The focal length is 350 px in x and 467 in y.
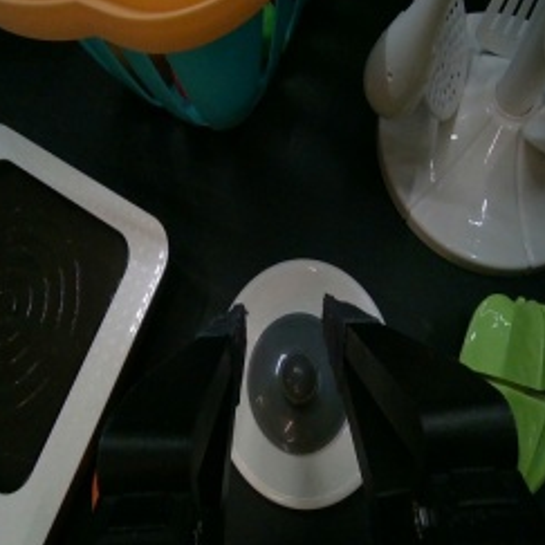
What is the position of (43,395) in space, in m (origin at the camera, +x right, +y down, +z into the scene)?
(-0.124, 0.050, 0.187)

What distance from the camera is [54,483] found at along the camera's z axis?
17.5 cm

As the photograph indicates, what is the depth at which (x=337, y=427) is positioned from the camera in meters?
0.188

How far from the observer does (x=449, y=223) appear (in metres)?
0.209

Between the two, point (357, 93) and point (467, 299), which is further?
point (357, 93)

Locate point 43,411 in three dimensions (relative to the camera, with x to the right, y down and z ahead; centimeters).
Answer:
(-12.2, 5.6, 18.5)

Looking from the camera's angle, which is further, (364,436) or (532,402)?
(532,402)

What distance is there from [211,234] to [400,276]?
0.394ft

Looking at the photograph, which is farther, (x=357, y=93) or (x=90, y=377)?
(x=357, y=93)

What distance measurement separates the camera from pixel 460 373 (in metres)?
0.083

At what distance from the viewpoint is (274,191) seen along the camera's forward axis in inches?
9.27

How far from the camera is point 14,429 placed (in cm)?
18.5

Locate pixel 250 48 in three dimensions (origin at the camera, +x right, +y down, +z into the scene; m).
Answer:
(-0.012, -0.088, 0.183)

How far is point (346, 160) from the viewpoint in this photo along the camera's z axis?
0.772ft

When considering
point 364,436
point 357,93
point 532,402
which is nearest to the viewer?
point 364,436

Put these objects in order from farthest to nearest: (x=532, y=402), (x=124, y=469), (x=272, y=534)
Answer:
(x=272, y=534), (x=532, y=402), (x=124, y=469)

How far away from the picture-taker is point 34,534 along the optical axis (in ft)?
0.560

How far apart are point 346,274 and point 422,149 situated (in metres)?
0.078

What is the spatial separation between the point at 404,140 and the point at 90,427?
22.0 centimetres

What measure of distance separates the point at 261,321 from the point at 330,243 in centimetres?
5.8

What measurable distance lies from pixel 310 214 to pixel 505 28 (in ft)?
0.480

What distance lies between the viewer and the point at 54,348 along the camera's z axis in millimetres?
193

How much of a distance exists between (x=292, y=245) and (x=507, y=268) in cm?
12.4
